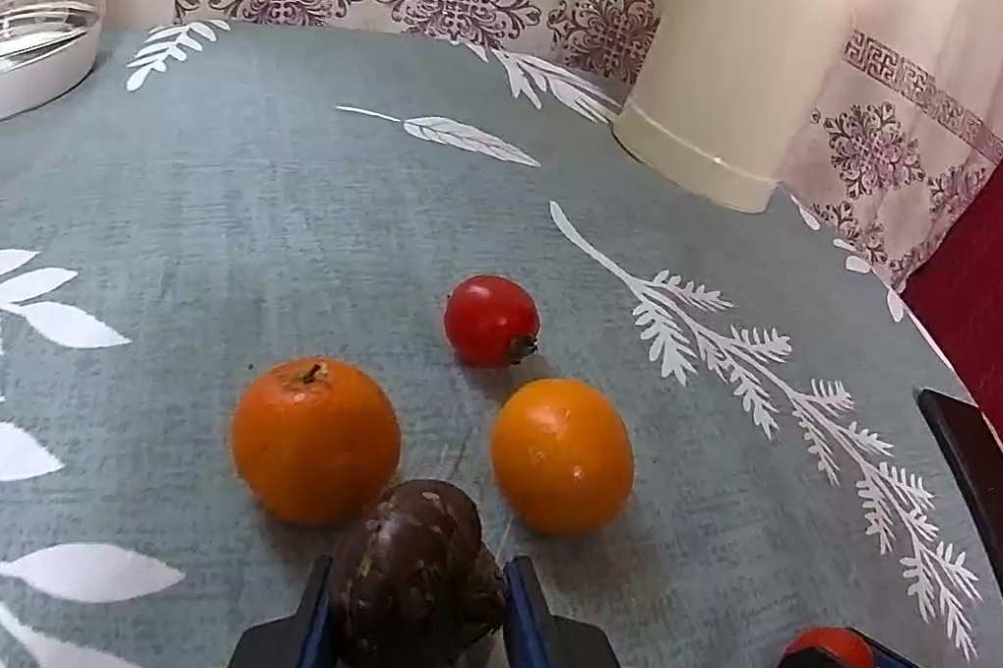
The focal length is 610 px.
[request] To drag the orange at 317,439 across to the small red tomato at 492,319, does it go up or down in the image?
[reply] up
[request] Where is the small red tomato at 492,319 relative to the orange at 317,439 in the image, left or right?
[reply] right
[request] Would the robot find the small red tomato at 492,319 too wide for its fingers, which open to 1.2 cm?
[reply] yes
